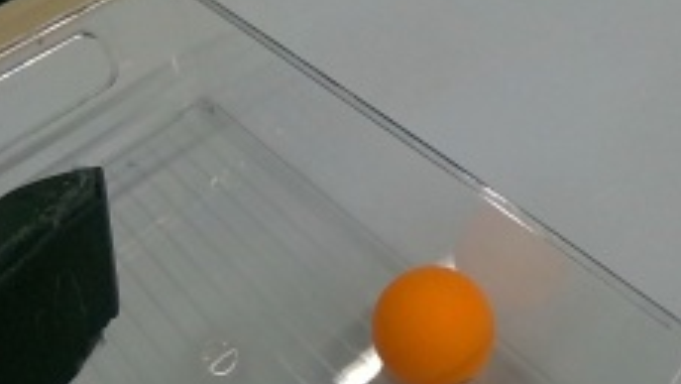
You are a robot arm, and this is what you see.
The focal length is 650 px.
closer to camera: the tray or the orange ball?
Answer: The orange ball.
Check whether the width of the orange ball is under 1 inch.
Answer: No.
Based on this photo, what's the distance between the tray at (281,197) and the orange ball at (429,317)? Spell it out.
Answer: Four inches.
